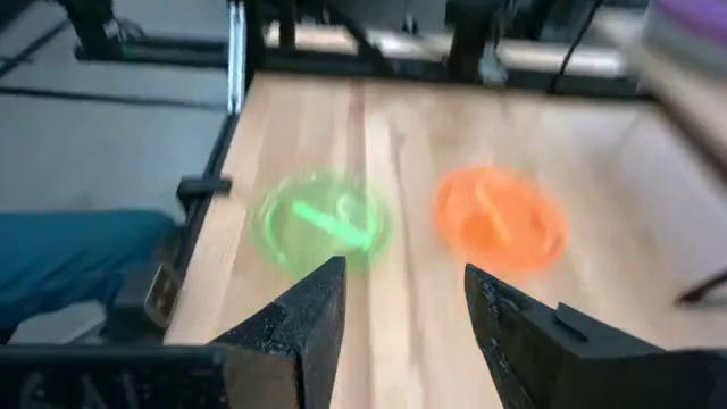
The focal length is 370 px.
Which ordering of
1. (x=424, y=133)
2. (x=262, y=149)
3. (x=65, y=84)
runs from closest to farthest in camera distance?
(x=262, y=149), (x=424, y=133), (x=65, y=84)

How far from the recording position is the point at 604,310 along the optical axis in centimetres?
37.4

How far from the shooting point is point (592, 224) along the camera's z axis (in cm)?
45.3

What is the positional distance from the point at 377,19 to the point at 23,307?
104.98 inches

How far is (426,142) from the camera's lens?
0.53m

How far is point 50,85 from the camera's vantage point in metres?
1.86

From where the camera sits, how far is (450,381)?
1.035 feet

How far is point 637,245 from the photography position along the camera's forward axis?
1.432ft

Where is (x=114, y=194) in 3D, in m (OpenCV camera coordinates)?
(-0.976, -0.051, 1.427)

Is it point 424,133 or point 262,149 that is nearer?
point 262,149

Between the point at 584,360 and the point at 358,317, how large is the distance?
0.997 feet

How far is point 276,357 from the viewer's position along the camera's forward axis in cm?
5.2

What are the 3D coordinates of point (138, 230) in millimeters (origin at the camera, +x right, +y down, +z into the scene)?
(-369, 36, 597)

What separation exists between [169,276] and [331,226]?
0.17 metres

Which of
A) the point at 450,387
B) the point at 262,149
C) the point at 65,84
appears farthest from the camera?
the point at 65,84

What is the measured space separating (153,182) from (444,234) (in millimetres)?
1427

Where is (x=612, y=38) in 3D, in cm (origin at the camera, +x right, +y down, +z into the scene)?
(33.3, -22.8, 48.8)

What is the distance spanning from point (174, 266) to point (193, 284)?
29 millimetres

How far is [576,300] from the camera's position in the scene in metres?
0.38

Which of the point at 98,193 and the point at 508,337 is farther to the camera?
the point at 98,193

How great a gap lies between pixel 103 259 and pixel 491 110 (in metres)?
0.66

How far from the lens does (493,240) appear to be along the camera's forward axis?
422 millimetres

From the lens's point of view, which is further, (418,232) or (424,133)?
(424,133)
